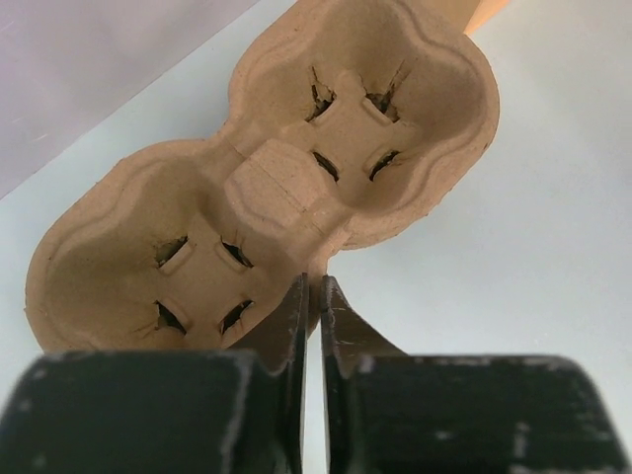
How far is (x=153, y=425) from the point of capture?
0.031 meters

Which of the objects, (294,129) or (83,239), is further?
(294,129)

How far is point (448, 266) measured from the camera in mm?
247

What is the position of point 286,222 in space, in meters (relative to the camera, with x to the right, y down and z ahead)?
(-0.013, -0.007, 0.158)

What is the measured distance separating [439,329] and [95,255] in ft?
0.643

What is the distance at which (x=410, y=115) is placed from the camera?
0.200 m

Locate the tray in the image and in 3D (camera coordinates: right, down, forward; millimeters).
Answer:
(296, 188), at (-9, -22, 160)

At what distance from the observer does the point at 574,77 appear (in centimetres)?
26.3

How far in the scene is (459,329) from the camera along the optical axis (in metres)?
0.244

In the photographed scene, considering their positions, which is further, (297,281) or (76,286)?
(76,286)

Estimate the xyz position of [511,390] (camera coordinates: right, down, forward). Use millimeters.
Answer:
(16, 13, 33)

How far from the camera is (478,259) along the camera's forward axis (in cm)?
24.8

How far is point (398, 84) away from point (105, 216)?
150 millimetres

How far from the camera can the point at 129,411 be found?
32 mm

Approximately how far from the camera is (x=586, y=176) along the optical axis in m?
0.256

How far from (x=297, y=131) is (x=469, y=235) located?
130 millimetres

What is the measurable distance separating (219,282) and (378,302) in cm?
10.3

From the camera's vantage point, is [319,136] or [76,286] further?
[319,136]
